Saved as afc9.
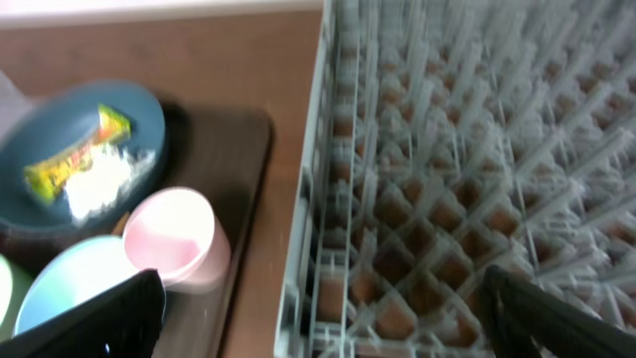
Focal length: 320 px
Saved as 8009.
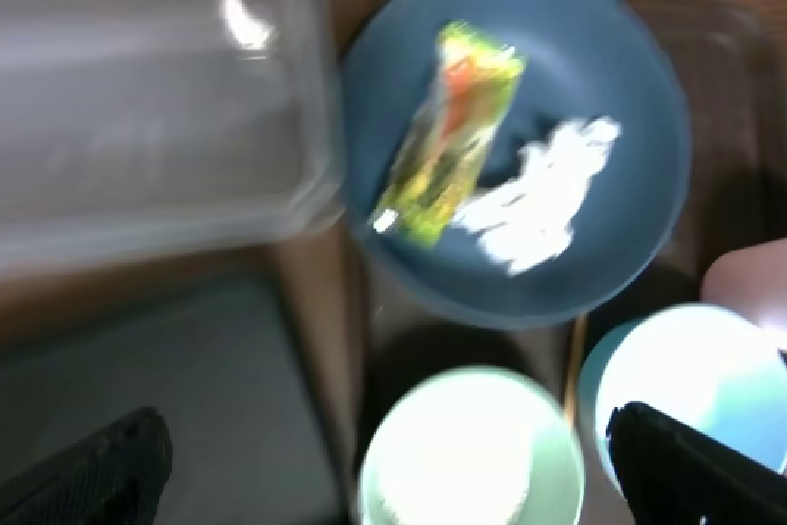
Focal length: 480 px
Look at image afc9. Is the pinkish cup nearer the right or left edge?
Left.

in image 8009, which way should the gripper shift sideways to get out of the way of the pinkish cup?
Left.

